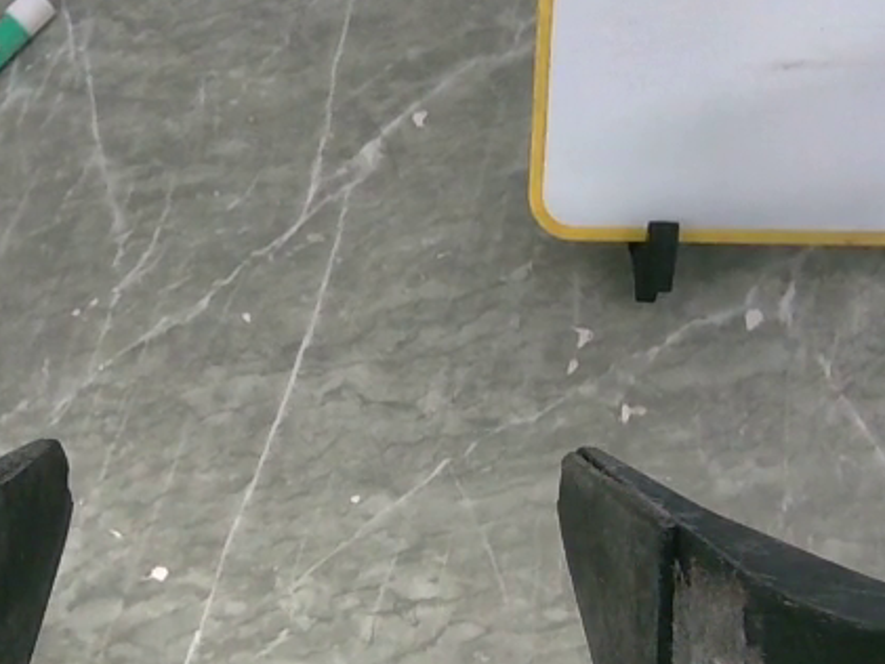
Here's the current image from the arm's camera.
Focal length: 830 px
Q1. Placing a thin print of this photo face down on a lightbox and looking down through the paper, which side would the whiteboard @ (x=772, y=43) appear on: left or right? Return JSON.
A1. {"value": "left"}

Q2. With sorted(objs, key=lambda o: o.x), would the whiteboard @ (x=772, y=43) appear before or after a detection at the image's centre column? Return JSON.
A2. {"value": "after"}

